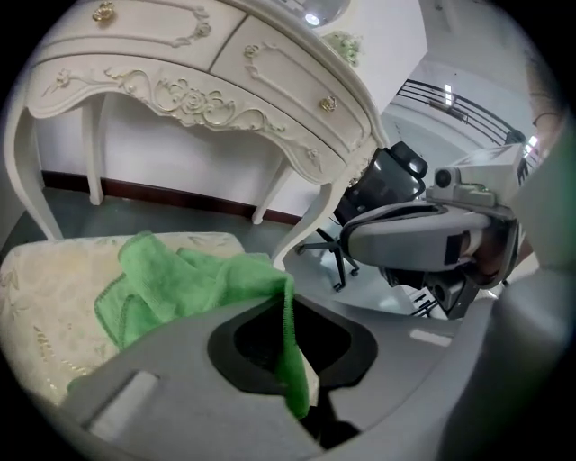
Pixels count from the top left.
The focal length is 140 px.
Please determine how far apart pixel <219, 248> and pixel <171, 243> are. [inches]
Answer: It's about 2.3 inches.
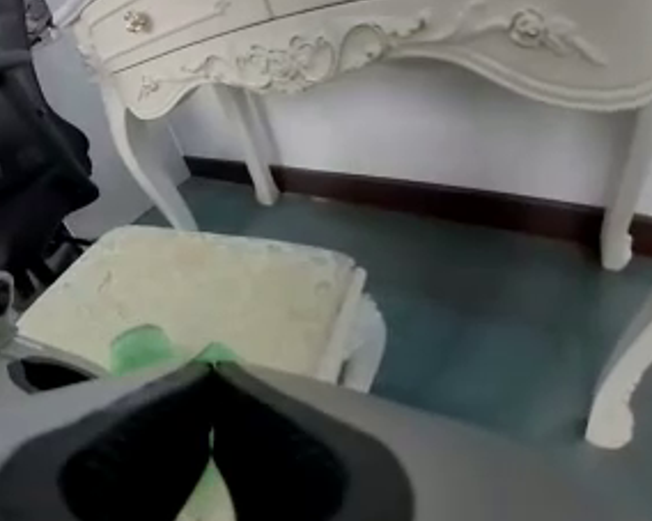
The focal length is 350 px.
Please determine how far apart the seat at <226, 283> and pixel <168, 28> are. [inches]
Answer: It's about 14.0 inches.
